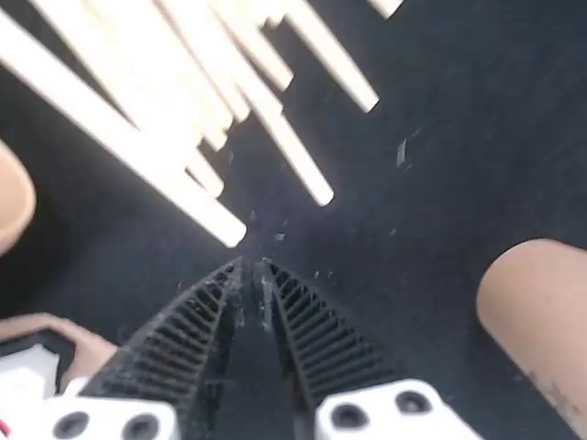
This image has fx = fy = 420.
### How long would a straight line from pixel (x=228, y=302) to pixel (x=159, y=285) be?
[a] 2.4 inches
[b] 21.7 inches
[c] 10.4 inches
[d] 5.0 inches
a

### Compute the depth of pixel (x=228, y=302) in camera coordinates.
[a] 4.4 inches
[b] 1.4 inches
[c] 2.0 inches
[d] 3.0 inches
a

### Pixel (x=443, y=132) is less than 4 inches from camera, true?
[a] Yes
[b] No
b

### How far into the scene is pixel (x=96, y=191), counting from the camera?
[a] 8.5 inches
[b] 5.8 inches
b

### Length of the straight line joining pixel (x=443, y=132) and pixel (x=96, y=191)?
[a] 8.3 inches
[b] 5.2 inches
b

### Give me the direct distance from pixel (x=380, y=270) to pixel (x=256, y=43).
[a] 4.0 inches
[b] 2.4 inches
a

